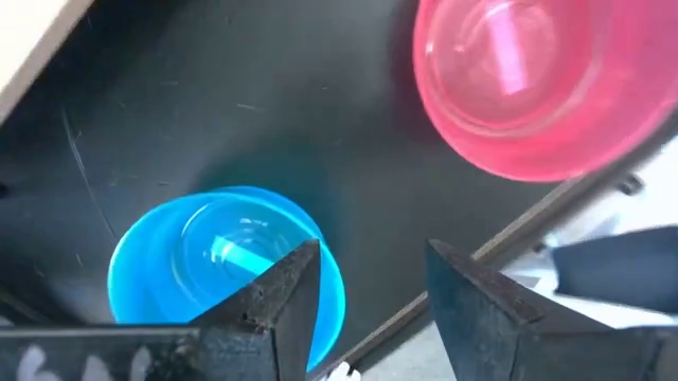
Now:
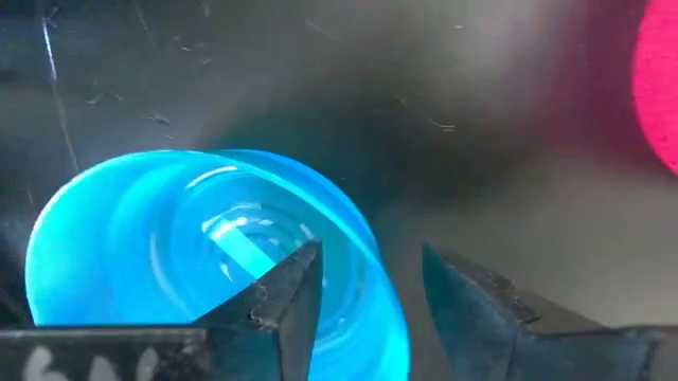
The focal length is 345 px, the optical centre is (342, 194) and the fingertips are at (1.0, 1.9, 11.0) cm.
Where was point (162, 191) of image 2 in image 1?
[175, 226]
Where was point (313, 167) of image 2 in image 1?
[274, 191]
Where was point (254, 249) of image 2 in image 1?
[249, 253]
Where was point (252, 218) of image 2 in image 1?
[241, 232]
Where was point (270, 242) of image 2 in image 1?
[259, 247]
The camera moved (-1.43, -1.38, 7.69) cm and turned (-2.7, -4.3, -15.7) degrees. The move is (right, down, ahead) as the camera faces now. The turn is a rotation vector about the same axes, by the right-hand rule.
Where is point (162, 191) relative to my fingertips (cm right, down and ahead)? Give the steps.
In image 1: (175, 226)
Lens distortion: small
Without the rotation = (175, 226) rotated by (2.7, 4.3, 15.7) degrees = (206, 168)
Shift in x = 206 − 162 = 44 px
Pixels from centre = 206 − 342 = -136 px
Depth = (focal length × move right − pixels from centre × move ahead) ÷ shift = (345 × (-1.43) − (-136) × 7.69) ÷ 44 = (-493.35 − (-1045.84)) ÷ 44 = 552.49 ÷ 44 = 12.6 cm
Right of the camera = (x − centre x) × depth ÷ focal length = (162 − 342) × 12.6 ÷ 345 = -6.6 cm
Down from the camera = (y − centre y) × depth ÷ focal length = (191 − 194) × 12.6 ÷ 345 = -0.1 cm
From the fingertips = (right, down, depth) − fingertips = (-6.6, -0.1, 12.6) − (1.0, 1.9, 11.0) = (-7.6, -2.0, 1.6) cm
Between the fingers? no
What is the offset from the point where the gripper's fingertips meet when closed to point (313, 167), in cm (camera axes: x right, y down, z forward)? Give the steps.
In image 1: (274, 191)
Lens distortion: small
Without the rotation = (274, 191) rotated by (2.7, 4.3, 15.7) degrees = (306, 160)
Shift in x = 306 − 313 = -7 px, too small to triangulate
Depth ≈ 13.1 cm
Right of the camera = (x − centre x) × depth ÷ focal length = (313 − 342) × 13.1 ÷ 345 = -1.1 cm
Down from the camera = (y − centre y) × depth ÷ focal length = (167 − 194) × 13.1 ÷ 345 = -1.0 cm
From the fingertips = (right, down, depth) − fingertips = (-1.1, -1.0, 13.1) − (1.0, 1.9, 11.0) = (-2.1, -2.9, 2.1) cm
Between the fingers? no
